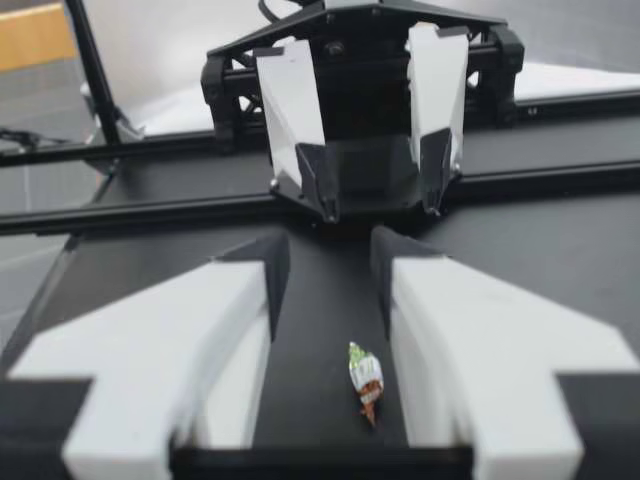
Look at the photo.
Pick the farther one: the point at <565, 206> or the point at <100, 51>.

the point at <100, 51>

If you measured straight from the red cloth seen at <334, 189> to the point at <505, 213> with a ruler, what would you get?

I don't see the red cloth anywhere in the frame.

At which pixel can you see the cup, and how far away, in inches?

I can't spot any cup.

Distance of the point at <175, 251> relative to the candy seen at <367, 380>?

about 11.0in

